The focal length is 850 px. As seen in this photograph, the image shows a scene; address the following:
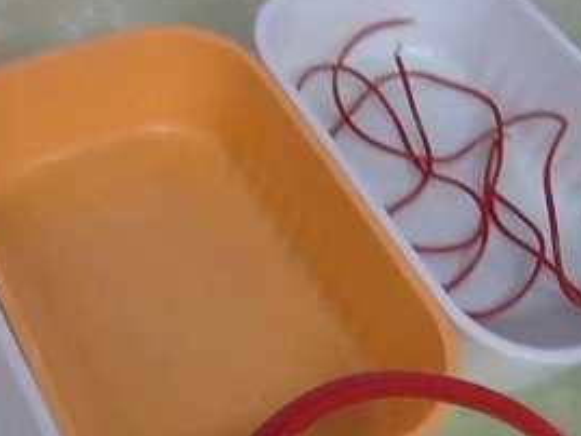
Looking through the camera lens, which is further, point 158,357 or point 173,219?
point 173,219

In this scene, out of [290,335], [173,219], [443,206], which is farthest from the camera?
[443,206]

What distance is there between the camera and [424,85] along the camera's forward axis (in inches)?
20.92

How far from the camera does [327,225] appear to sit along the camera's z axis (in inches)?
16.03

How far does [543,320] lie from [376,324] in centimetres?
10.3

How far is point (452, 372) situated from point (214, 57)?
0.198 meters

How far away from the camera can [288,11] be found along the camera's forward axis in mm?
469

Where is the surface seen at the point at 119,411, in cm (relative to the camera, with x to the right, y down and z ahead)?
(-7.6, 8.7, 36.9)

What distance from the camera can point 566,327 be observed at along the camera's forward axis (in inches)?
17.52

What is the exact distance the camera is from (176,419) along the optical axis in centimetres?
37.2

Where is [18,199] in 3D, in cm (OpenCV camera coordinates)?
(-13.9, -1.0, 42.4)

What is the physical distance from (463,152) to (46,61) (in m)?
0.238

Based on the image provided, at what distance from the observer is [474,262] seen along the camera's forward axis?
0.452 m

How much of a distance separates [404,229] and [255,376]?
0.123m

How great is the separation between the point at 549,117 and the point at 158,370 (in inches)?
10.38

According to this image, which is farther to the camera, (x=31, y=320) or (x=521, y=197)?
(x=521, y=197)

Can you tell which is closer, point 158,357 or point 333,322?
point 158,357

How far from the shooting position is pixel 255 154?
1.452 ft

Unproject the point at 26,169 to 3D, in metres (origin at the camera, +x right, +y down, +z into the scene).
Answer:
(-0.137, -0.025, 0.432)

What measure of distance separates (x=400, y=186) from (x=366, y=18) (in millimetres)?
104

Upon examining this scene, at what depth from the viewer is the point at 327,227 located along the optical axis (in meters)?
0.407

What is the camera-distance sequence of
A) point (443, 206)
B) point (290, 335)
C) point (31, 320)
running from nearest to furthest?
1. point (31, 320)
2. point (290, 335)
3. point (443, 206)

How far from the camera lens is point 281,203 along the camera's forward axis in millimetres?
433
